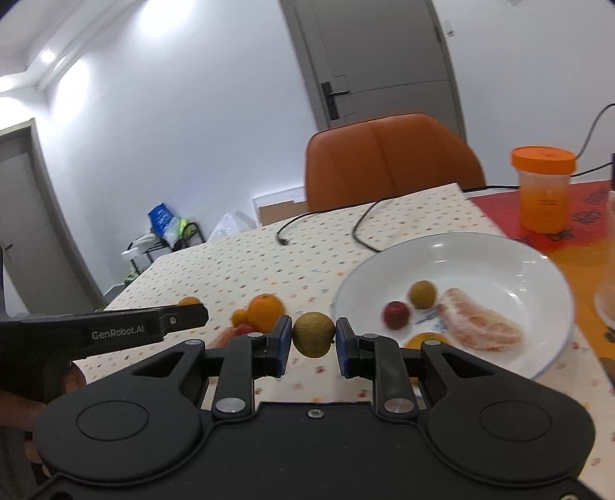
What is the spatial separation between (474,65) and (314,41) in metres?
0.893

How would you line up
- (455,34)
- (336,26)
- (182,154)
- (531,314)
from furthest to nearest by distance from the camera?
(182,154)
(336,26)
(455,34)
(531,314)

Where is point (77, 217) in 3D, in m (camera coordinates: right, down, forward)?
(-2.314, -0.367, 2.062)

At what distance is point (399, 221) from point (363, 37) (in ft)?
4.831

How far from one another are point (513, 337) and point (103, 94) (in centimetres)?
262.2

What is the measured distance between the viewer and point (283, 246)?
0.477 metres

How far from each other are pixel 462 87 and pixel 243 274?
161.1cm

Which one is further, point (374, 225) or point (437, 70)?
point (437, 70)

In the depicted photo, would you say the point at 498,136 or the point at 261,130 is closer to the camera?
the point at 498,136

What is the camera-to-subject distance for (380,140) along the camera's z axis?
26.90 inches

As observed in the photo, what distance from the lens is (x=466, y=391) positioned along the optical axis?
0.188ft

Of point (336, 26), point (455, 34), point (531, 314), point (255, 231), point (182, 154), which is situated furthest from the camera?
point (182, 154)

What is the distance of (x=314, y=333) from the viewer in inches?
4.90

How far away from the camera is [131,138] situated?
1.689 m

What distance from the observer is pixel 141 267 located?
2.039m

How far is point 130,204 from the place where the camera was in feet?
6.387

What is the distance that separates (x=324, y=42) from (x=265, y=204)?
108.0 centimetres

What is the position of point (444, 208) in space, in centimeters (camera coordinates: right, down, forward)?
(21.8, -7.9, 45.0)

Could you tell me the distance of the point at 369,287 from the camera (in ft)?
0.889

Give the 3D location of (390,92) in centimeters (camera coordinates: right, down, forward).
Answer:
(43.2, -93.6, 142.4)

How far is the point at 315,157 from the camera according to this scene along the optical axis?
627 mm

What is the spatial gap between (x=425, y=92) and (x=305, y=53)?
734 millimetres

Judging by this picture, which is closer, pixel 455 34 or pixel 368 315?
pixel 368 315
